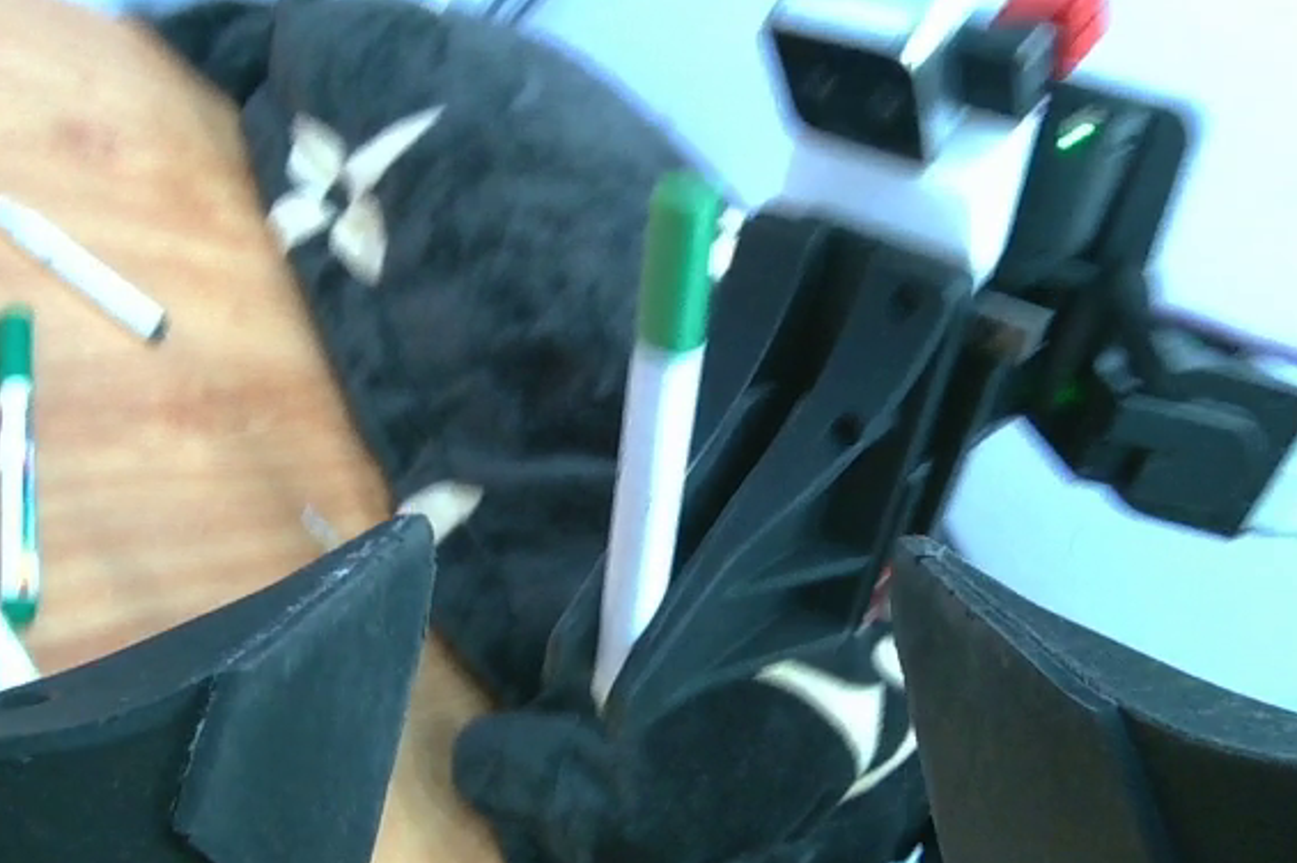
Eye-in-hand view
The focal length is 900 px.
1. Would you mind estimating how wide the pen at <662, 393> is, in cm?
1.3 centimeters
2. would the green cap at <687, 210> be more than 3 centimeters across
no
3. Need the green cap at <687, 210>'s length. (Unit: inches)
1.2 inches
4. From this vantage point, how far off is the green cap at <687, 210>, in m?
0.152 meters
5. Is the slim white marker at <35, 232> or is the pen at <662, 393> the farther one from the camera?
the slim white marker
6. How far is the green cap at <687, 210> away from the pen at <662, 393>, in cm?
3.4 centimeters
